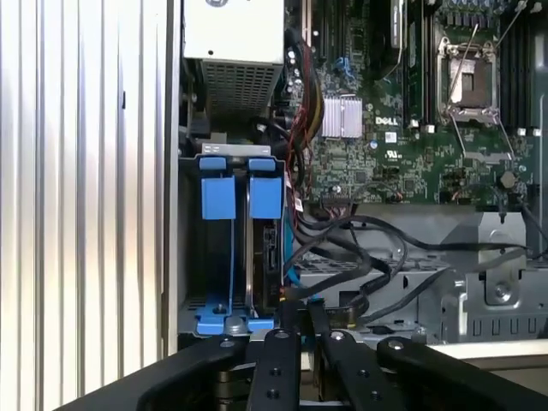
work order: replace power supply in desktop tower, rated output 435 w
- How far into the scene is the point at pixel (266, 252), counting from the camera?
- 226 mm
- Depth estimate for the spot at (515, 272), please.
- 308 mm
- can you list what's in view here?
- there's an open computer case with a green circuit board, black cables, blue plastic brackets, a metal box, a ridged metallic panel and a black gripper.
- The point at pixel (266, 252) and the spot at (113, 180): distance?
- 207 mm
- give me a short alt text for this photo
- robot gripper over an open computer case
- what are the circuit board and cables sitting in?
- they're inside an open metal computer case.
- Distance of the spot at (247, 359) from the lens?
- 110 mm
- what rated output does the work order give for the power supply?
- 435 w
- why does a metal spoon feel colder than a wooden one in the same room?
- metal conducts heat away from your hand faster than wood does.
